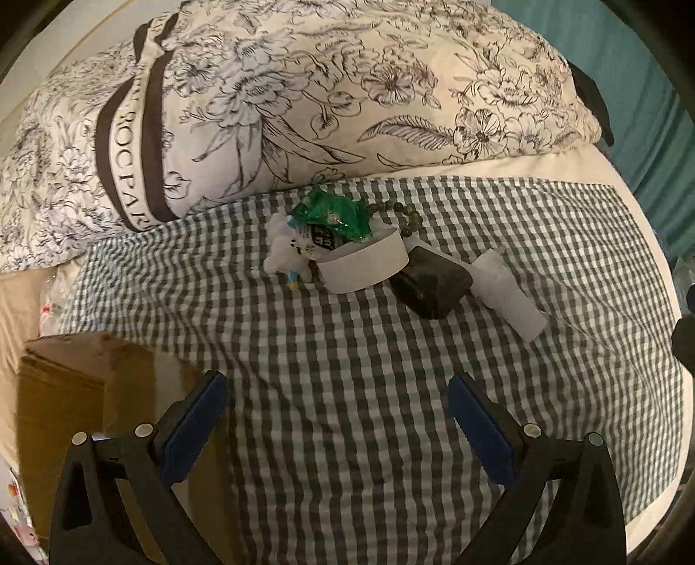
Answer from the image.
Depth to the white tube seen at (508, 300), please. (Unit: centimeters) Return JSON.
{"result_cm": 21.5}
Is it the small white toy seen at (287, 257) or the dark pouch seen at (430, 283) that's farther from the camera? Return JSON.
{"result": "small white toy"}
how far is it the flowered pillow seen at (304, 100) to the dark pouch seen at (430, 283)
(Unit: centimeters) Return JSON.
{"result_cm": 25.5}
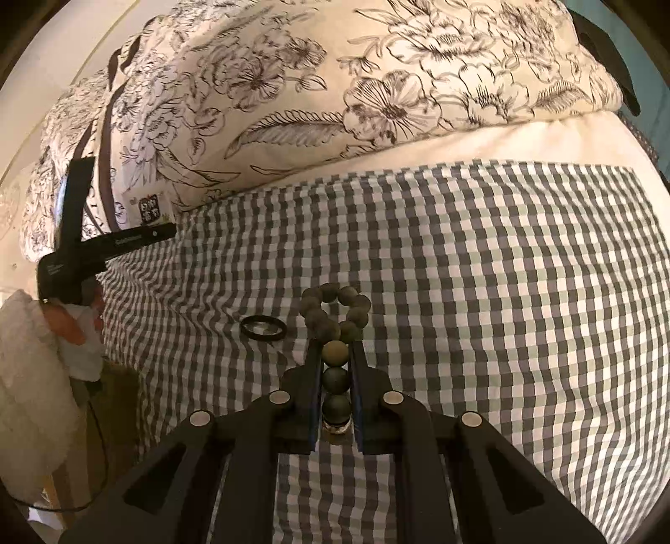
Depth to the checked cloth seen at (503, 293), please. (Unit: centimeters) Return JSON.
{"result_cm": 16.8}
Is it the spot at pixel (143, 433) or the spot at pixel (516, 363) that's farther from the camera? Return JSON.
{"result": "spot at pixel (143, 433)"}
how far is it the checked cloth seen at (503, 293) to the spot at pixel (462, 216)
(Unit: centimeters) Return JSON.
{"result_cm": 7.4}
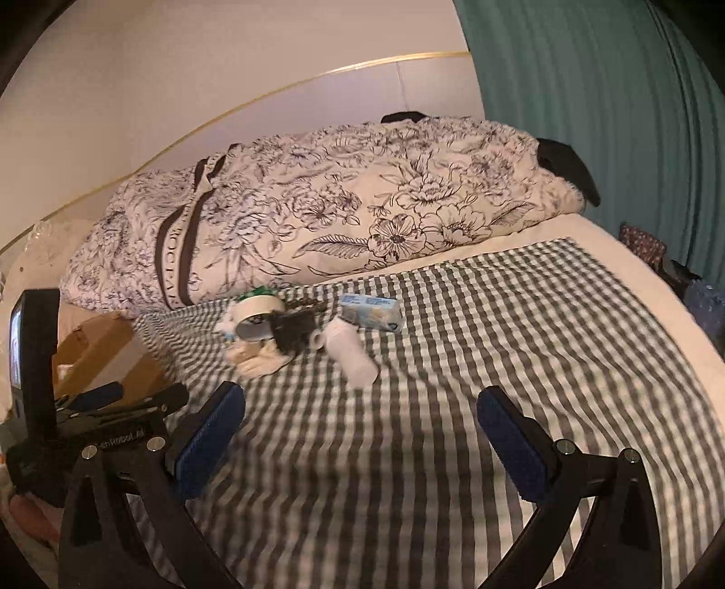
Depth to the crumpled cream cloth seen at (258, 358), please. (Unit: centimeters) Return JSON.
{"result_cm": 33.8}
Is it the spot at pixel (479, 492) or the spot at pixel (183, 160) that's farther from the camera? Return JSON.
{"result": "spot at pixel (183, 160)"}
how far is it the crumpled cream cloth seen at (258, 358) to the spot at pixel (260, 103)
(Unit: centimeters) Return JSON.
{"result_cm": 125.0}
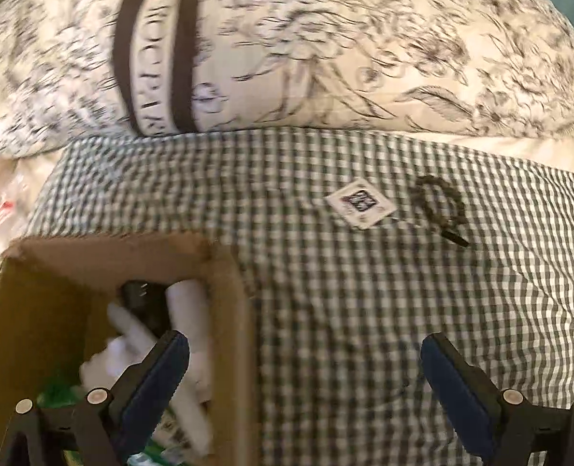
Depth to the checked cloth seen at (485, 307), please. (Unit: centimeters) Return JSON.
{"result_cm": 28.4}
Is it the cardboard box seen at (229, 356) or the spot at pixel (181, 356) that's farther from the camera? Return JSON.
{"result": "cardboard box seen at (229, 356)"}
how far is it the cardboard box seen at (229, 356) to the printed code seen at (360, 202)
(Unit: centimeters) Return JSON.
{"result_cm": 25.0}
